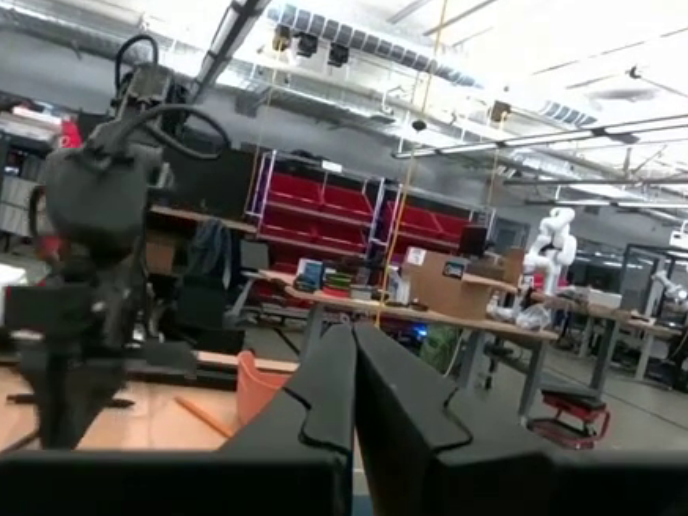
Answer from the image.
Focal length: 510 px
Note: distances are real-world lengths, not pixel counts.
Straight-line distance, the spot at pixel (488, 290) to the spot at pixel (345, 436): 3.12 meters.
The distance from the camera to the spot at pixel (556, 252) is 3.58 meters.
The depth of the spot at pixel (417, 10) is 3.96 meters.
